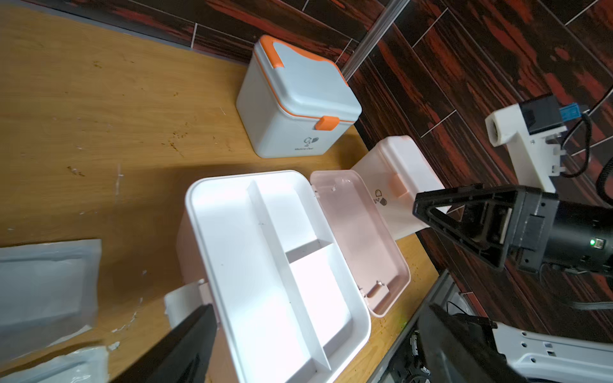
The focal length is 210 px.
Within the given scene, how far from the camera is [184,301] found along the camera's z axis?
184mm

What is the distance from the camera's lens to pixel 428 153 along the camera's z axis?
653 mm

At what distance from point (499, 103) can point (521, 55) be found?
9.5cm

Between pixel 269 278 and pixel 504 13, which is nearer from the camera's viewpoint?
pixel 269 278

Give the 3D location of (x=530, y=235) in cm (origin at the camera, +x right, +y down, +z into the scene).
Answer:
(15.7, 2.8, 15.6)

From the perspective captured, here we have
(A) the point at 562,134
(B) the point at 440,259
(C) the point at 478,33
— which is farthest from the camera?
(B) the point at 440,259

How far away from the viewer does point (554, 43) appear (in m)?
0.45

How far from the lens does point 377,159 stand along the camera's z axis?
50.0 cm

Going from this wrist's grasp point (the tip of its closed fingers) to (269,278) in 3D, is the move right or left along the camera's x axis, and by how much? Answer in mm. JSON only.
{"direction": "left", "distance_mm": 47}

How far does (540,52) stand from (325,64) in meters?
0.46

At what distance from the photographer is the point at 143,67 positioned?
1.253ft

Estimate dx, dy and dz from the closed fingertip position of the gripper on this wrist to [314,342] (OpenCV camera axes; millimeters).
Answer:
(1, 92, 124)

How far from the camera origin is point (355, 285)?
267mm

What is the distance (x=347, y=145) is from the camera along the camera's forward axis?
0.68 m

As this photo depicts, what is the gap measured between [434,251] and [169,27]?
87.5 centimetres

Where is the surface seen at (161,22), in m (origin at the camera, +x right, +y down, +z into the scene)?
(-0.305, -0.320, 0.427)

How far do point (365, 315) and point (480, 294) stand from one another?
0.56 m

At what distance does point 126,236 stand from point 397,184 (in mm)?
474

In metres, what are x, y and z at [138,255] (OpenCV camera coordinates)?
(-0.214, 0.070, 0.262)

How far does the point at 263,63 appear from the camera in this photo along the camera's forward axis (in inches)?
14.30

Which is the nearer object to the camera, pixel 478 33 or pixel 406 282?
pixel 406 282

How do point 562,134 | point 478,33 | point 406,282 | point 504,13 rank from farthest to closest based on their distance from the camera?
point 478,33 > point 504,13 > point 406,282 > point 562,134

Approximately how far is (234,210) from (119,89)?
0.30 meters

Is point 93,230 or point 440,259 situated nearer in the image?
point 93,230

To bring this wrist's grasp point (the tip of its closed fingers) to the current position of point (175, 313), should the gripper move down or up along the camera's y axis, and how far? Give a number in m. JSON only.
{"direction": "down", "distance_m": 0.044}

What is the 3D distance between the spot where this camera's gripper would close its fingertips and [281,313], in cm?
14.8

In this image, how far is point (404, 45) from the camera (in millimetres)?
653
